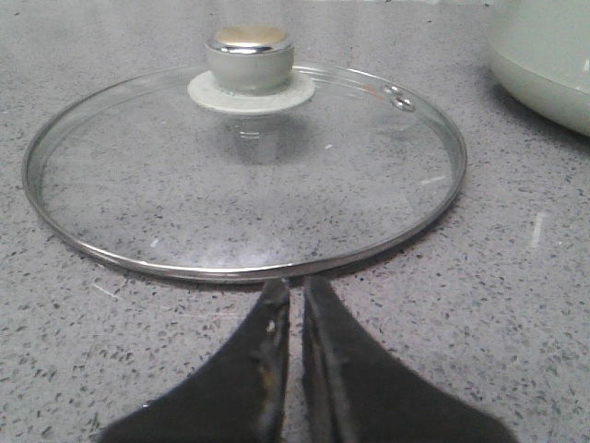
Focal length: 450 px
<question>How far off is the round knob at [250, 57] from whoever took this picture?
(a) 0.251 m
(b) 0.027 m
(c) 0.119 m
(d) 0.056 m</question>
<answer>(a) 0.251 m</answer>
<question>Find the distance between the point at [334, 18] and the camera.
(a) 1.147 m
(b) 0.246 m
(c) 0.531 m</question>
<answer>(c) 0.531 m</answer>
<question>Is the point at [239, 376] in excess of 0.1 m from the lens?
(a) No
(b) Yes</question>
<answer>(a) No</answer>
